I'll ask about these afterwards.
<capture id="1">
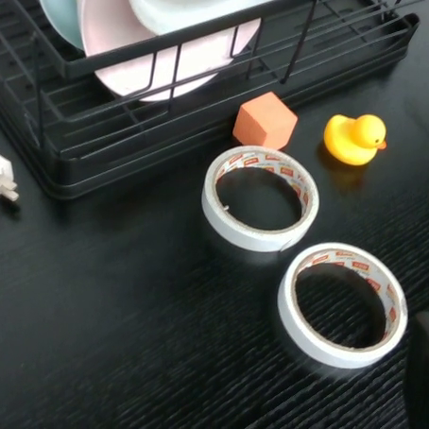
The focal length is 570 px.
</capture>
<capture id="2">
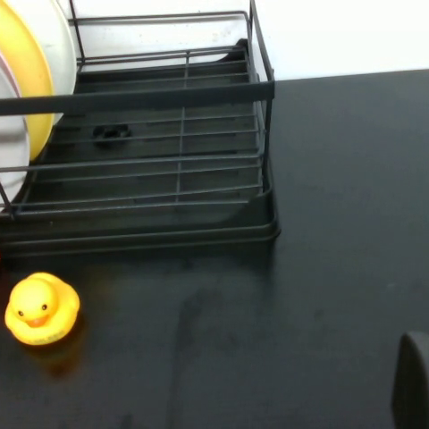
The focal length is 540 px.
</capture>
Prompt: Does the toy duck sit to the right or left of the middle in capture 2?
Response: left

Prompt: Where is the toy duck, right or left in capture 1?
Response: right

